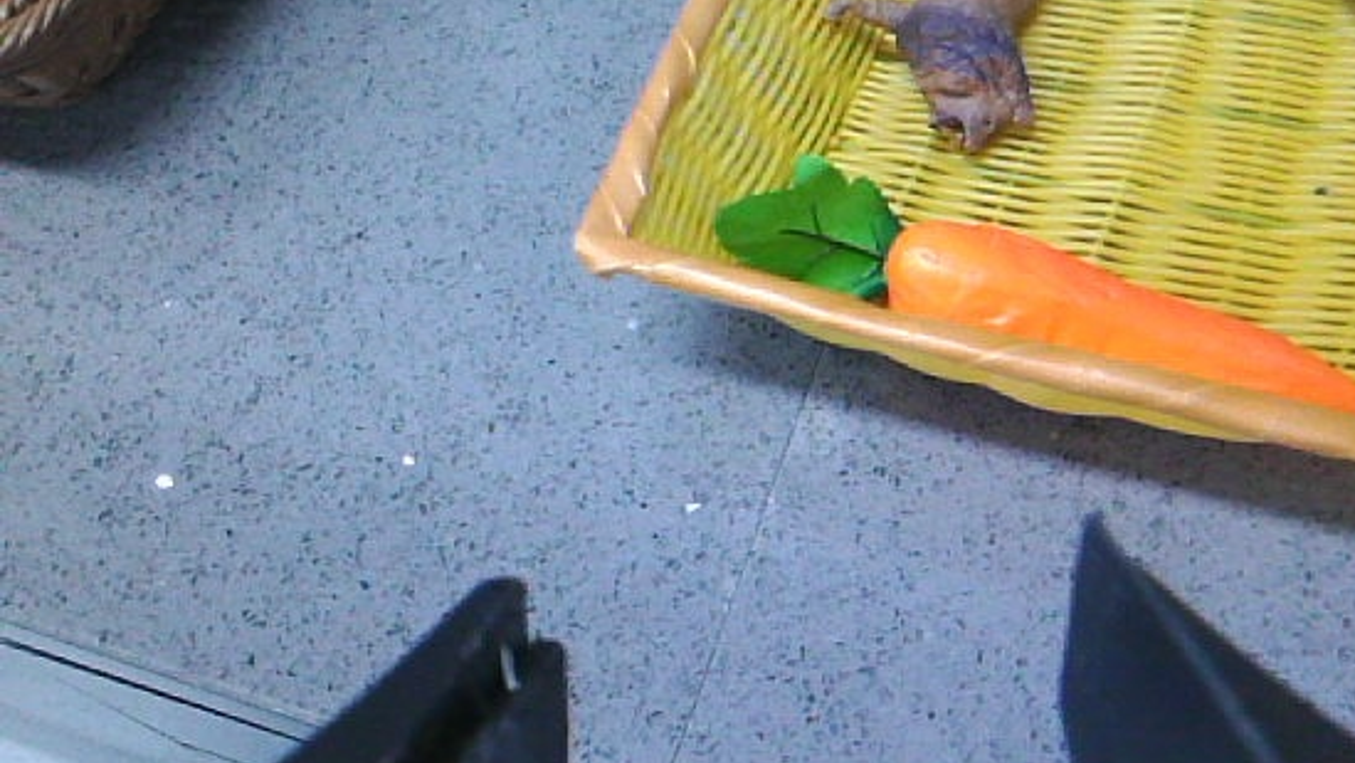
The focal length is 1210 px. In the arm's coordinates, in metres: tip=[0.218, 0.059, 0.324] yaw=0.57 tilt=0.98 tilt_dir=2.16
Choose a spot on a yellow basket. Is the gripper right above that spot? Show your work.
Yellow basket: at (1237, 144)
Where the gripper would land: below the image
Error right in the image ≈ 0.139 m
Error up in the image ≈ 0.241 m
Image right, in the arm's axes = (cos(yaw), sin(yaw)) = (cos(0.57), sin(0.57)) = (0.842, 0.540)
Image up, in the arm's axes = (-sin(yaw), cos(yaw)) = (-0.540, 0.842)
Move = error right × image right + error up × image up = 0.139 × (0.842, 0.540) + 0.241 × (-0.540, 0.842) = (-0.013, 0.278) m
Target = tip + move = (0.218, 0.059) + (-0.013, 0.278) = (0.205, 0.337) m
Length of the move = √((-0.013)² + 0.278²) = 0.278 m
Lined up (within 0.02 m)? 0.278 ≥ 0.02, so no
